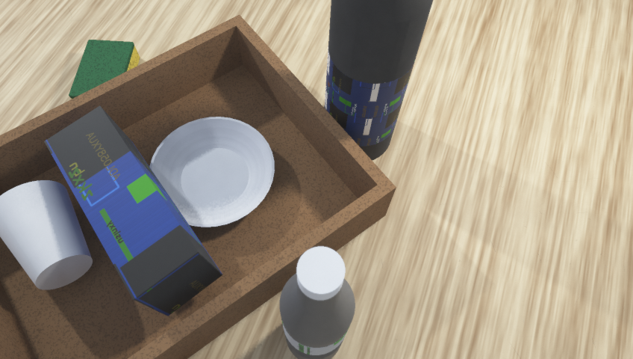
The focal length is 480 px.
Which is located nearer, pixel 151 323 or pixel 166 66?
pixel 151 323

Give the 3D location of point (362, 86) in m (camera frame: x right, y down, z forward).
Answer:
(0.044, -0.090, 0.464)

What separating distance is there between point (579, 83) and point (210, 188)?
1.698ft

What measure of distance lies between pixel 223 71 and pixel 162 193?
228 millimetres

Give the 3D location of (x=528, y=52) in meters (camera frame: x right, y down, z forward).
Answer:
(0.303, -0.181, 0.684)

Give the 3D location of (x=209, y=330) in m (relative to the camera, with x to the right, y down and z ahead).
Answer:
(-0.103, 0.144, 0.459)

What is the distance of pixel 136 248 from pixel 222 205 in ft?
0.467

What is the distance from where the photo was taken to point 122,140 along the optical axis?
1.589 feet

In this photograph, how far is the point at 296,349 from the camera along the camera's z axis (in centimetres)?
43.1

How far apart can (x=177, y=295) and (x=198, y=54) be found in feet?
0.973

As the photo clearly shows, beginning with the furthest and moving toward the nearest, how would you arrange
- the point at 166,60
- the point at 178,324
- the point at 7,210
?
the point at 166,60, the point at 7,210, the point at 178,324

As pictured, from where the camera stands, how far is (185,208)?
0.548 metres

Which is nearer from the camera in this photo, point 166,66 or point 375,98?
point 375,98

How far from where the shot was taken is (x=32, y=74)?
0.647 metres

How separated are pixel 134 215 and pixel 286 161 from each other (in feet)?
0.669

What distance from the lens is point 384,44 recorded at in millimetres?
411

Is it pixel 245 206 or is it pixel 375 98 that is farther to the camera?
pixel 245 206

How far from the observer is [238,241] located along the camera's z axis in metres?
0.543

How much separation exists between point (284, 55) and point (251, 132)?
0.151 m

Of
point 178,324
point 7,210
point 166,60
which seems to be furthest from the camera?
point 166,60

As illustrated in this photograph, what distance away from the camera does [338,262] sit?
298 millimetres

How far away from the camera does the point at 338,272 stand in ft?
0.969

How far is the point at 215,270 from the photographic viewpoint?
1.534ft
